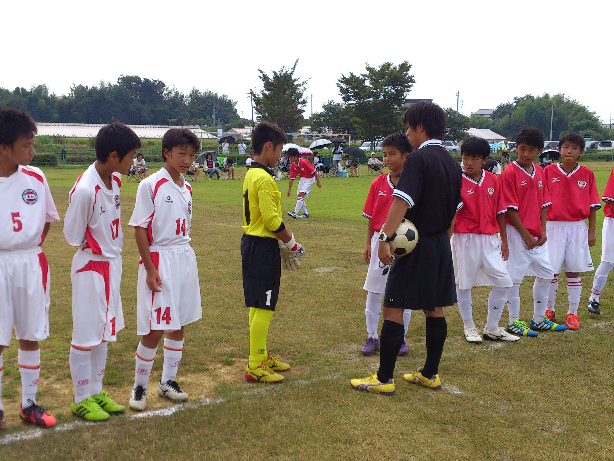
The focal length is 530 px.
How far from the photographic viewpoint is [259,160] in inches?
172

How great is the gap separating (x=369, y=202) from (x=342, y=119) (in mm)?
59251

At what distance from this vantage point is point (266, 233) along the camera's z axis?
426cm

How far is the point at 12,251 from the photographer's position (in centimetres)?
328

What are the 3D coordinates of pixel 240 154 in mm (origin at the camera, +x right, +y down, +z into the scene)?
(-5229, -5980, 41815)

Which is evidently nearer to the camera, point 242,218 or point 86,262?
point 86,262

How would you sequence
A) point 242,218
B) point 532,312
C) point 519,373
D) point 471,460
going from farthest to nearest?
point 242,218 → point 532,312 → point 519,373 → point 471,460

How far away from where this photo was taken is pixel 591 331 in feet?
19.2

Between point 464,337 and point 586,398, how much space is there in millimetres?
1614

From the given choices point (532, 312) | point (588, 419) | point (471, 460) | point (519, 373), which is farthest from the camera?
point (532, 312)

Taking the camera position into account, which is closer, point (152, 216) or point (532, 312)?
point (152, 216)

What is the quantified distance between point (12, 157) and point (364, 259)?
3.33m

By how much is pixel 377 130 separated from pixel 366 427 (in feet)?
164

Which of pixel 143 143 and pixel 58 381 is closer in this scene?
pixel 58 381

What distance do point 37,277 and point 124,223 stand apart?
10.3m

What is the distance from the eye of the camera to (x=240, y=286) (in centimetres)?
740

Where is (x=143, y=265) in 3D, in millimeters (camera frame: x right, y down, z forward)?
(-1158, 243, 3725)

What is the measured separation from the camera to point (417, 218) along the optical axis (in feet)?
13.5

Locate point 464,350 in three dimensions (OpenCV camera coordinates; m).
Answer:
(1.54, 1.17, 5.26)

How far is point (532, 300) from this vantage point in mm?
7192

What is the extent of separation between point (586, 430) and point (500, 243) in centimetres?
246

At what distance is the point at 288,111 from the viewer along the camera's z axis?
51.4 m

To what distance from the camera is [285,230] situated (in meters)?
4.27
